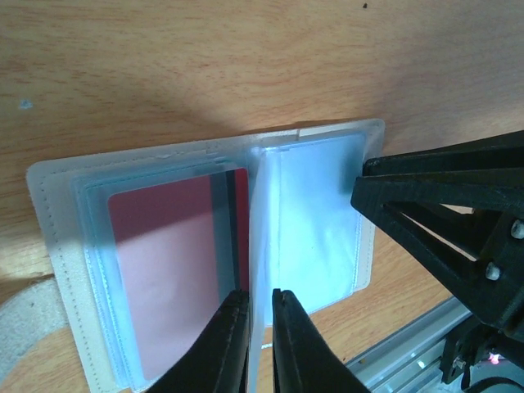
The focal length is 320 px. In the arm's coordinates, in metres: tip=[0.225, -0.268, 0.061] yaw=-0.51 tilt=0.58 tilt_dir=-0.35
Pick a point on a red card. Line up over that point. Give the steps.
Red card: pixel (164, 262)
Spot straight below the gripper: (197, 239)
Offset right in the image ≈ -0.014 m
Offset up in the image ≈ -0.007 m
Image right, in the arm's axes = (cos(yaw), sin(yaw)) = (cos(-0.51), sin(-0.51)) = (0.873, -0.488)
Image up, in the arm's axes = (-sin(yaw), cos(yaw)) = (0.488, 0.873)
Move = offset right × image right + offset up × image up = -0.014 × (0.873, -0.488) + (-0.007) × (0.488, 0.873) = (-0.016, 0.001) m
Target = tip + move = (0.225, -0.268) + (-0.016, 0.001) = (0.209, -0.267) m
Length of the move = √((-0.016)² + 0.001²) = 0.016 m
Already lined up (within 0.02 m)? 0.016 < 0.02, so yes
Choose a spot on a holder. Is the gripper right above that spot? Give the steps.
Holder: pixel (49, 213)
Spot straight below the gripper: (197, 239)
Offset right in the image ≈ -0.049 m
Offset up in the image ≈ 0.022 m
Image right, in the arm's axes = (cos(yaw), sin(yaw)) = (cos(-0.51), sin(-0.51)) = (0.873, -0.488)
Image up, in the arm's axes = (-sin(yaw), cos(yaw)) = (0.488, 0.873)
Move = offset right × image right + offset up × image up = -0.049 × (0.873, -0.488) + 0.022 × (0.488, 0.873) = (-0.032, 0.043) m
Target = tip + move = (0.225, -0.268) + (-0.032, 0.043) = (0.193, -0.225) m
Length of the move = √((-0.032)² + 0.043²) = 0.054 m
Lined up (within 0.02 m)? 0.054 ≥ 0.02, so no
